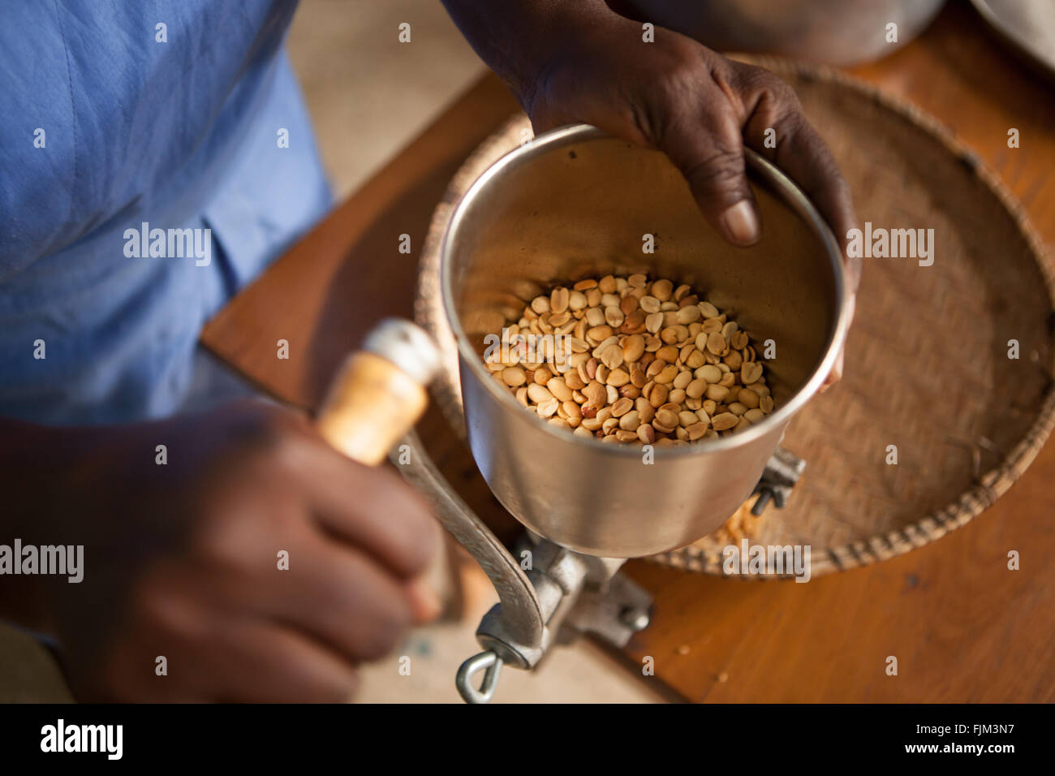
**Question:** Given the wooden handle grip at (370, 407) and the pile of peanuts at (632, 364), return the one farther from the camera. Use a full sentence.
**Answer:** In terms of distance to the camera, between the wooden handle grip at (370, 407) and the pile of peanuts at (632, 364) the larger belongs to the pile of peanuts.

